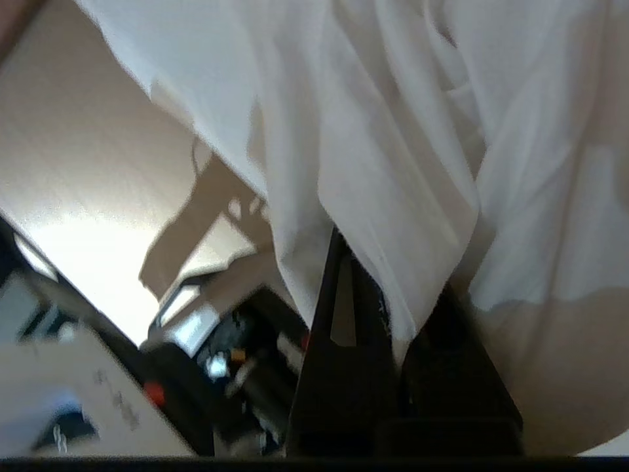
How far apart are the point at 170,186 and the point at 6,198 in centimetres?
74.0

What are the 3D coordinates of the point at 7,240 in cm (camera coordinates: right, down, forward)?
(-33.1, 0.5, 48.4)

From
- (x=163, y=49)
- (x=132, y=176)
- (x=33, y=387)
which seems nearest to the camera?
(x=33, y=387)

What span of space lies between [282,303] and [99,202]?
83.3 cm

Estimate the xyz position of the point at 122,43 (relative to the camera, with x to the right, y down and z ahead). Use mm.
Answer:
(-242, -243, 556)

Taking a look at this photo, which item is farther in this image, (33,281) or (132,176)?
(132,176)

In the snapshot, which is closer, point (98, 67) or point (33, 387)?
point (33, 387)

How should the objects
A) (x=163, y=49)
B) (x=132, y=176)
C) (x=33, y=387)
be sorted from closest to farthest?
(x=33, y=387)
(x=163, y=49)
(x=132, y=176)

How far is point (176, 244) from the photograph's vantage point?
3.837 ft

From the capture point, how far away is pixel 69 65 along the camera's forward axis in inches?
58.22

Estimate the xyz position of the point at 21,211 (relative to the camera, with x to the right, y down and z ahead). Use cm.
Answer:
(-97.9, -8.2, 149.9)

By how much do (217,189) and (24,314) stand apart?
0.710 metres

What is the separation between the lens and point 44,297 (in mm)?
461

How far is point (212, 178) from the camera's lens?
1.151 m

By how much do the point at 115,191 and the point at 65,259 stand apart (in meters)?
0.277

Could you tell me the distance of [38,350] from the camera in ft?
1.337

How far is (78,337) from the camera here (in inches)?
17.32

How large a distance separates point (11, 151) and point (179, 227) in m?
0.840

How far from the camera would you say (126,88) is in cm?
133.3

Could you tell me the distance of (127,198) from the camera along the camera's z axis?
1.273 m

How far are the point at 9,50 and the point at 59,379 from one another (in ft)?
5.273

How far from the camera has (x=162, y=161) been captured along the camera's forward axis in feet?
4.030
